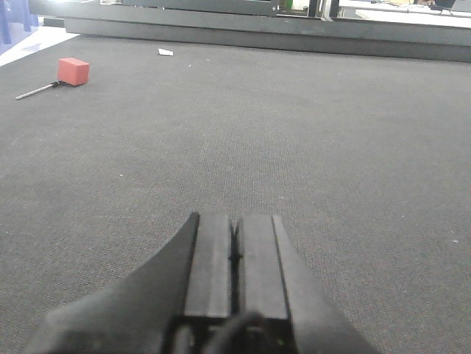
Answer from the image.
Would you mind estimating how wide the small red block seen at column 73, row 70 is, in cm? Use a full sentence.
The small red block seen at column 73, row 70 is roughly 4.8 centimeters across.
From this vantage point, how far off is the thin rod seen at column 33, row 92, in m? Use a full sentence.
The thin rod seen at column 33, row 92 appears at a camera distance of 0.553 meters.
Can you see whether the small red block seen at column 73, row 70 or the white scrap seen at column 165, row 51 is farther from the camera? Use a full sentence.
Comparing the white scrap seen at column 165, row 51 and the small red block seen at column 73, row 70, the more distant object is the white scrap.
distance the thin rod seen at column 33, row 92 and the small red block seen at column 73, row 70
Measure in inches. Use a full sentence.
The thin rod seen at column 33, row 92 and the small red block seen at column 73, row 70 are 2.7 inches apart.
